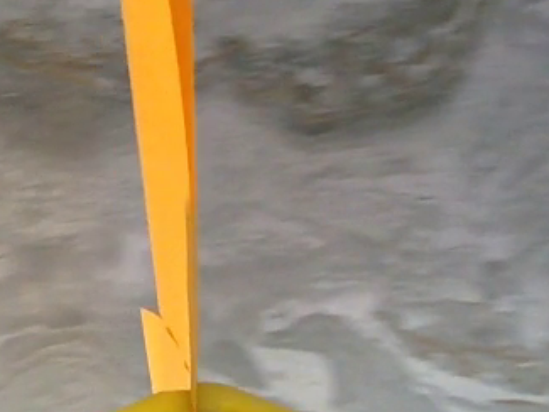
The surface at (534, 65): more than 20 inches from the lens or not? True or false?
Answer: False.
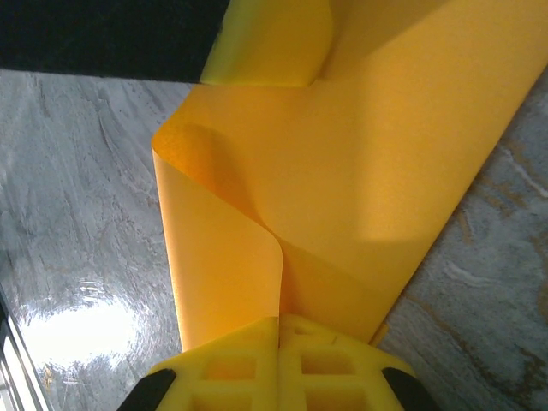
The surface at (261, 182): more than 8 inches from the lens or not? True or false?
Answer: False.
